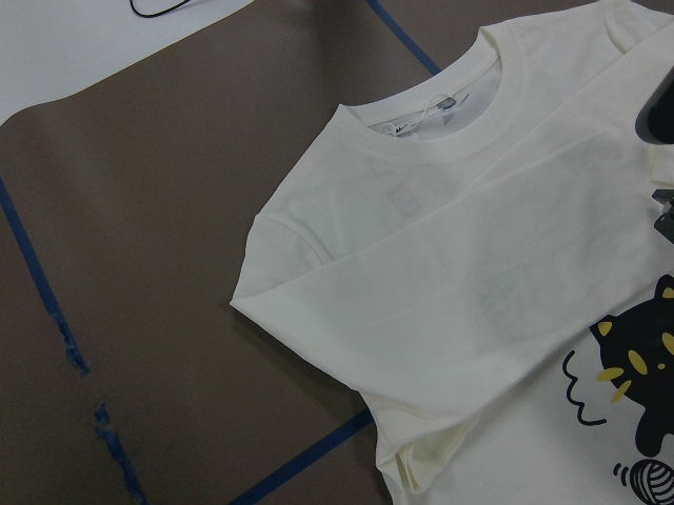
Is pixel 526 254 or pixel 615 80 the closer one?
pixel 526 254

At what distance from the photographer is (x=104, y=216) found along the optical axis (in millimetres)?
424

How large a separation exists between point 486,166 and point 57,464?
1.342 feet

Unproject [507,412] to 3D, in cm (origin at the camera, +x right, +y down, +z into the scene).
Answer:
(12.2, 11.3, 35.2)

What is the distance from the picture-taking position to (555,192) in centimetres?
41.1

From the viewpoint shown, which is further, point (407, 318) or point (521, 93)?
point (521, 93)

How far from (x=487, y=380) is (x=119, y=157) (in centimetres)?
36.6

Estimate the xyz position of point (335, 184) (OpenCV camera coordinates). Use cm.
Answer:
(-0.2, -6.1, 42.5)

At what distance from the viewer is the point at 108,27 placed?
2.124ft

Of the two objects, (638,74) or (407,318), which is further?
(638,74)

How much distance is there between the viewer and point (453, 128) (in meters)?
0.44

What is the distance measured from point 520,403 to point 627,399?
0.247 ft

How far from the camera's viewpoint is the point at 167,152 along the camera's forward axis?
445 mm

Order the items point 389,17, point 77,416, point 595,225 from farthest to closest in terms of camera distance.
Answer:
point 389,17
point 595,225
point 77,416

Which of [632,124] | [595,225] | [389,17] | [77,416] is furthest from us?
[389,17]

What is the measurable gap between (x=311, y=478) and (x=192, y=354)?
128 mm

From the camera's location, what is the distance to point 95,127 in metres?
0.46

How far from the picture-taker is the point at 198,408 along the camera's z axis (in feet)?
1.19

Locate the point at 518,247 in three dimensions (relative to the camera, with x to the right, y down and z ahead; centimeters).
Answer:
(14.5, -0.6, 39.4)

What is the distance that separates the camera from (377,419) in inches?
13.55

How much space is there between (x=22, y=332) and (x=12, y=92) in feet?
1.26

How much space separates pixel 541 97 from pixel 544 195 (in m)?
0.10

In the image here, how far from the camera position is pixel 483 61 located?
0.47m
